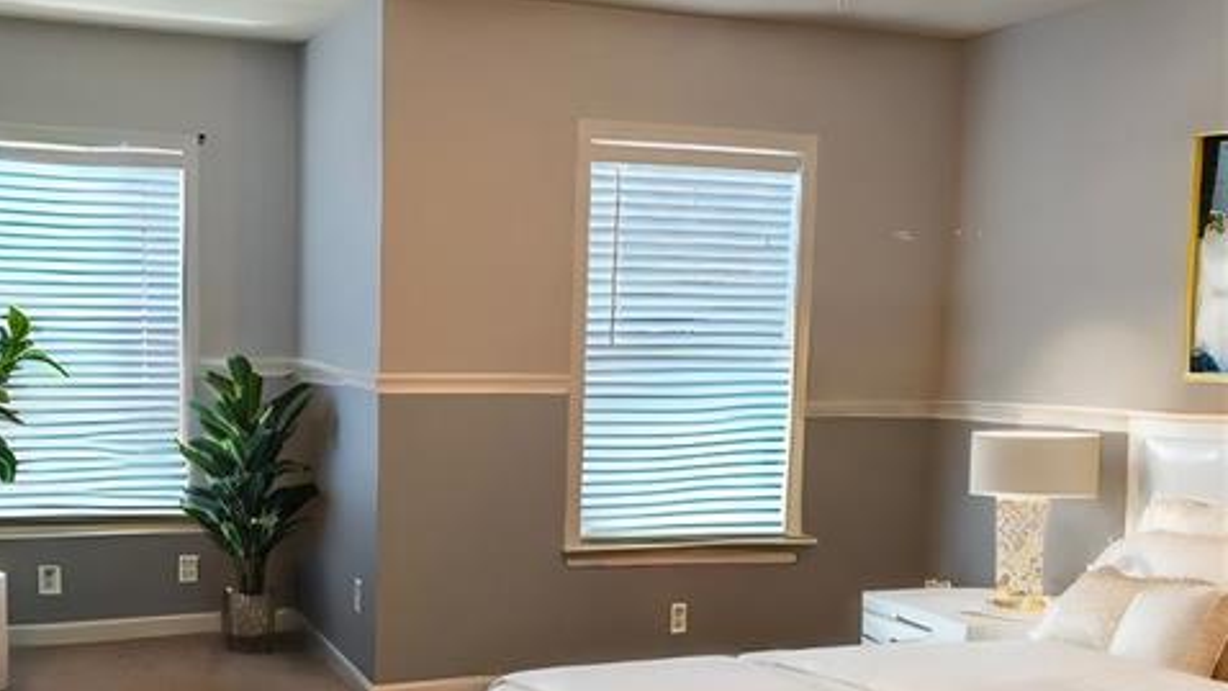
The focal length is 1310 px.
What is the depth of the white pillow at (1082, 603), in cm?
368.8
